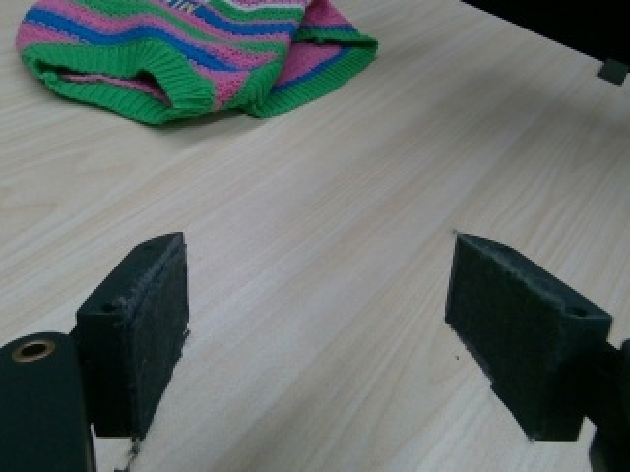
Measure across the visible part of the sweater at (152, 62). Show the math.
Actual size ~ 22.7 cm
Edge pixels: (24, 62), (369, 62)
Size in the image = 369 - 24 = 345 px
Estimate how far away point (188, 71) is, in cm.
23.7
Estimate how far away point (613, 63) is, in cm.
37.7
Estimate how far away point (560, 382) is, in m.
0.069
